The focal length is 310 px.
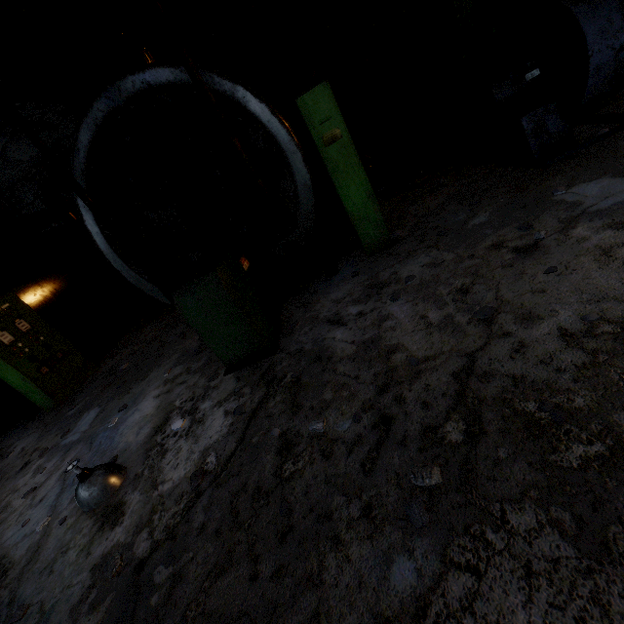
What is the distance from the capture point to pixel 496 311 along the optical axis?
2.83m

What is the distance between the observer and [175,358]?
584 cm

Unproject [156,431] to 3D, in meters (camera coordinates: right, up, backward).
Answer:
(-2.03, -1.56, -4.08)

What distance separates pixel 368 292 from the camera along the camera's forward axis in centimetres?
427

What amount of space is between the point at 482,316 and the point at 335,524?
6.89 ft

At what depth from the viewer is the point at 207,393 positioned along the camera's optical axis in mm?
4219

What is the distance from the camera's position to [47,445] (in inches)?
218

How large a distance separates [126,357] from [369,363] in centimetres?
665

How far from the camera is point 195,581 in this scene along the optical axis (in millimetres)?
2205

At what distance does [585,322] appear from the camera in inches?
91.4

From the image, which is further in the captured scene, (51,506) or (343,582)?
(51,506)

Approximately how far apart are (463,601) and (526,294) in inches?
93.1

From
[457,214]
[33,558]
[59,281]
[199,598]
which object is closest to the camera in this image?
[199,598]

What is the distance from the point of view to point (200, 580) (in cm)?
219

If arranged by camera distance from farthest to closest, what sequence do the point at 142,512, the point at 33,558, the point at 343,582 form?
the point at 33,558, the point at 142,512, the point at 343,582

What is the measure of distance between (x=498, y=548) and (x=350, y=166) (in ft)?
14.3

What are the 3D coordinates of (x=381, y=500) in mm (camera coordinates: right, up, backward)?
(452, -1224, -2023)

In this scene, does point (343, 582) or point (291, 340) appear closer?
point (343, 582)

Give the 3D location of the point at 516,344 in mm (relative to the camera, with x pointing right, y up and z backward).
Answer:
(1609, -257, -2457)

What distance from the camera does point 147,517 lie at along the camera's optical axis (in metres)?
2.93

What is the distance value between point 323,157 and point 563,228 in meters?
3.02

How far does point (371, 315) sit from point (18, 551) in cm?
481

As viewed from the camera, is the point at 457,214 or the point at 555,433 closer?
the point at 555,433
